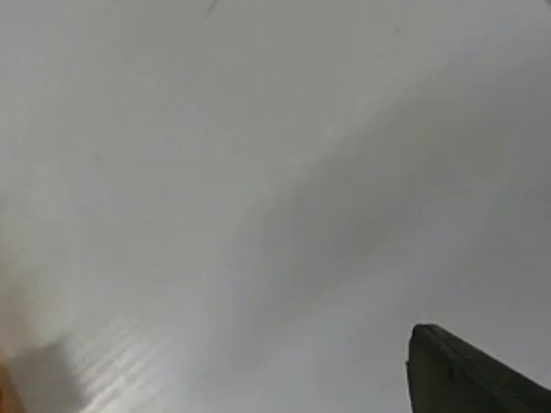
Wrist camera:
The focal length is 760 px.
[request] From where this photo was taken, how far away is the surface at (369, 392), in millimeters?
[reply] 322 mm
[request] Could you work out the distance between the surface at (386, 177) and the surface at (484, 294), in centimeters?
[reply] 6.5 cm
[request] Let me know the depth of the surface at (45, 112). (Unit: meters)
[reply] 0.333 m
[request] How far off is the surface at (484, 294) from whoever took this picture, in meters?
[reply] 0.326 m
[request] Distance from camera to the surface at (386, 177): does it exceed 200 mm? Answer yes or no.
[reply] Yes
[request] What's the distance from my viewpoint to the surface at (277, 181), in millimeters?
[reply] 330 mm
